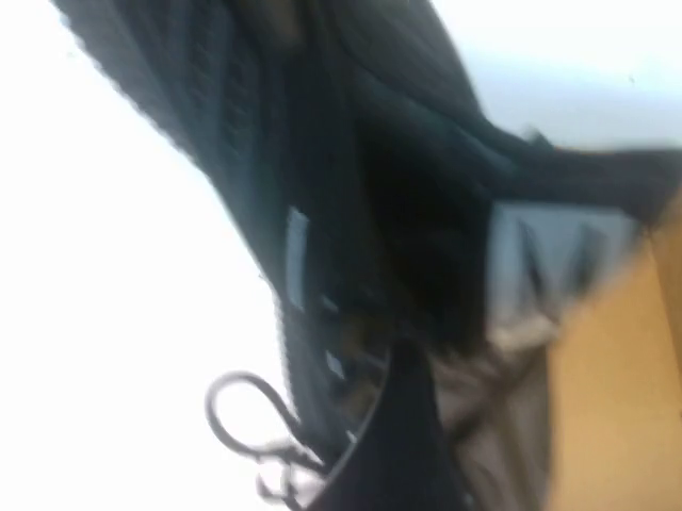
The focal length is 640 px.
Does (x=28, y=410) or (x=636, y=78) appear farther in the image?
(x=636, y=78)

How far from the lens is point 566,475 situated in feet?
1.443

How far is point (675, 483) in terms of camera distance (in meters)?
0.456

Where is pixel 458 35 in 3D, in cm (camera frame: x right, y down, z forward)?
(10.3, -18.4, 52.2)

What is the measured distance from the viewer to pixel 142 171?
43.7 cm

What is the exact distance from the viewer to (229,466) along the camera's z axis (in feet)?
1.306

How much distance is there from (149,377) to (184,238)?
0.094 metres

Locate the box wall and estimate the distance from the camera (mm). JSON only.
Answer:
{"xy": [619, 405], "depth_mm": 463}

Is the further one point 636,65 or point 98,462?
point 636,65

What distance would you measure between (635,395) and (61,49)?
47.4 cm

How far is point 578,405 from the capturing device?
456 mm

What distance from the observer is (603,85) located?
0.539m

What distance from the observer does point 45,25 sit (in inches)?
17.67

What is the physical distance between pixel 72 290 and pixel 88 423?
0.083 m

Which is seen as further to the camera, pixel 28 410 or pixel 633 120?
pixel 633 120

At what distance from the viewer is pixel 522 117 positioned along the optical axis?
51.4 centimetres

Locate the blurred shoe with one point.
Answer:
(321, 161)

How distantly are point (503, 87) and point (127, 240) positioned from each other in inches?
12.38

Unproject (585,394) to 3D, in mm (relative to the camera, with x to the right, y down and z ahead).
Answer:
(180, 94, 460)
